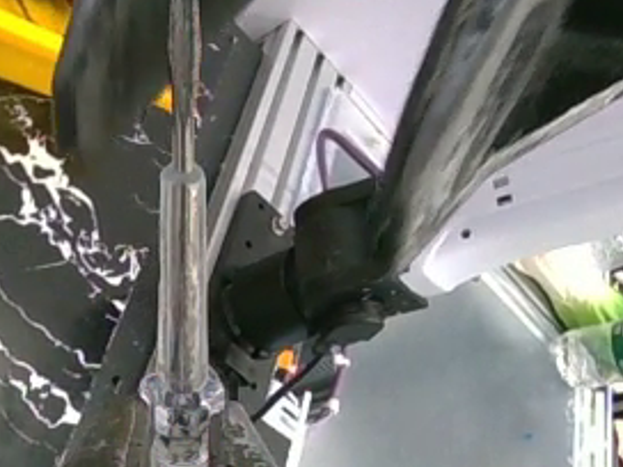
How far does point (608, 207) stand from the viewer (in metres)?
0.48

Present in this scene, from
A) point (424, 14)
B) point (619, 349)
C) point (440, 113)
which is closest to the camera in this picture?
point (440, 113)

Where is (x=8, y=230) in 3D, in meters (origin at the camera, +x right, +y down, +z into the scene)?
(-0.177, -0.002, 0.507)

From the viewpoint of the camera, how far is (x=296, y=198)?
74.0 cm

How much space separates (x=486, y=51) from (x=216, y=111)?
621mm

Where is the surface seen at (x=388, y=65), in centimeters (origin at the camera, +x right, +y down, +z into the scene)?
(6.8, -15.4, 85.7)

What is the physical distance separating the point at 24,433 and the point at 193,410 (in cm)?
37.0

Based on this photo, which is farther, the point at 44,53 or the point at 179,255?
the point at 44,53

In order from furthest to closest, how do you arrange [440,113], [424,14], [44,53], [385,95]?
[385,95], [424,14], [44,53], [440,113]

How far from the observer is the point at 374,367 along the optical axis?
73.9 cm

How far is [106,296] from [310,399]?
7.48 inches

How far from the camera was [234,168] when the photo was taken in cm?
69.2

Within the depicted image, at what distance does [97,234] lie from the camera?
56.0cm

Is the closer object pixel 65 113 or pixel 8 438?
pixel 65 113

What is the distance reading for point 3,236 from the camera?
503 mm

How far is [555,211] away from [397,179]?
401 millimetres

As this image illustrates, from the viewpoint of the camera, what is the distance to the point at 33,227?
52.3 centimetres

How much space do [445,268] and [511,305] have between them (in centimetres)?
46.7

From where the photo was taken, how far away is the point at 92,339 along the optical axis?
0.53 m

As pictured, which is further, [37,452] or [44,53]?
[44,53]

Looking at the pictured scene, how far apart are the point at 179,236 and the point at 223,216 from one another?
1.759 ft

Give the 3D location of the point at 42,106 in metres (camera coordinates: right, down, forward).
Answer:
(-0.172, -0.082, 0.563)

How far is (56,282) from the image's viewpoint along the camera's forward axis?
52.2cm
